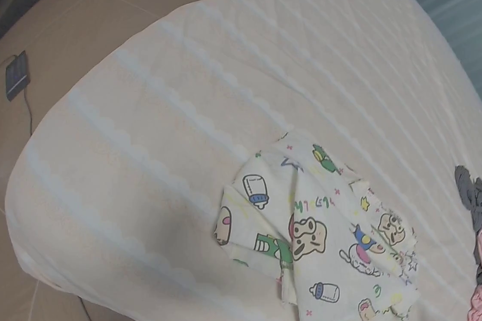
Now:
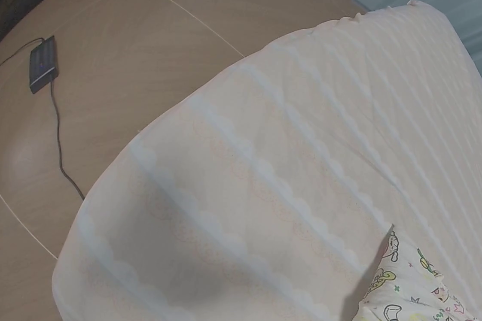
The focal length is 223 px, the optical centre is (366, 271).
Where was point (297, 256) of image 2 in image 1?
[177, 146]
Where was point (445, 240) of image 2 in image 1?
[379, 156]
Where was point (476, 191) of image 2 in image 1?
[426, 121]
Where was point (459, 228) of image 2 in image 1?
[400, 150]
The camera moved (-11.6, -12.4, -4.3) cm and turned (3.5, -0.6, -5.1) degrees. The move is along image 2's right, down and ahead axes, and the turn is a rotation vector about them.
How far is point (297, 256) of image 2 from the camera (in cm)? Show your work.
In image 1: (177, 146)
Lens distortion: too large to triangulate
Depth ≈ 22.6 cm
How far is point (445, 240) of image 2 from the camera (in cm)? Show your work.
In image 1: (379, 156)
Lens distortion: too large to triangulate
Depth ≈ 44.2 cm
